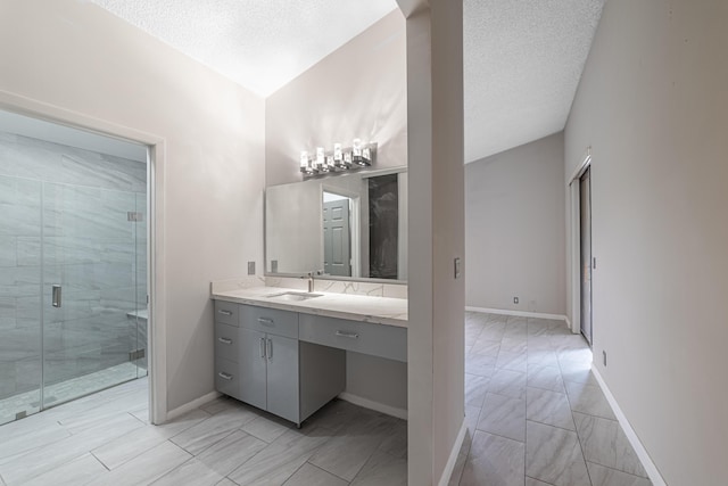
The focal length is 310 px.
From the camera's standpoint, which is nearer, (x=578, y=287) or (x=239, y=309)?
(x=239, y=309)

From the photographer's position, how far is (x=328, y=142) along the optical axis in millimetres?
2572

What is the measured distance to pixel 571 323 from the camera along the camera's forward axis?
13.8 feet

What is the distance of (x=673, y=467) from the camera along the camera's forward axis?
4.61 ft

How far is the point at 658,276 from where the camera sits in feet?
5.14

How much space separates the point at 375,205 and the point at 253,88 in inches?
64.9

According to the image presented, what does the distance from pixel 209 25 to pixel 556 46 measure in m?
2.80

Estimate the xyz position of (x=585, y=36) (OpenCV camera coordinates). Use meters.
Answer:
(1.93, -1.80, 2.67)

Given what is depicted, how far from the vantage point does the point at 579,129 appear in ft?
11.4

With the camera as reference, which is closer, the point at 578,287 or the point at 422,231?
the point at 422,231

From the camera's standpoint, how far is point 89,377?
114 inches

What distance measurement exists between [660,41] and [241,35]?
8.19ft

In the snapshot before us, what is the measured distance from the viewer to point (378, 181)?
2.32 meters

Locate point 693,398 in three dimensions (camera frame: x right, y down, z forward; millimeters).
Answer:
(1347, 637, 1252)

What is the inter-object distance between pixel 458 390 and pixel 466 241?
3.98 meters

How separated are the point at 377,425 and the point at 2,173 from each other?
361cm

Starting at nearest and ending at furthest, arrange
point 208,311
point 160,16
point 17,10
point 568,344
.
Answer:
1. point 17,10
2. point 160,16
3. point 208,311
4. point 568,344

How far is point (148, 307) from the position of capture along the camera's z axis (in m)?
2.18

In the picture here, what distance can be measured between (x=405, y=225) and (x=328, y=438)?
150 cm

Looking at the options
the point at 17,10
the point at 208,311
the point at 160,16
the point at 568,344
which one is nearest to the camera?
the point at 17,10

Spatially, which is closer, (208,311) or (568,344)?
(208,311)

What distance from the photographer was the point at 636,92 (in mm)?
1808

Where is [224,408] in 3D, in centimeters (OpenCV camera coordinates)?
(-108, 127, 237)
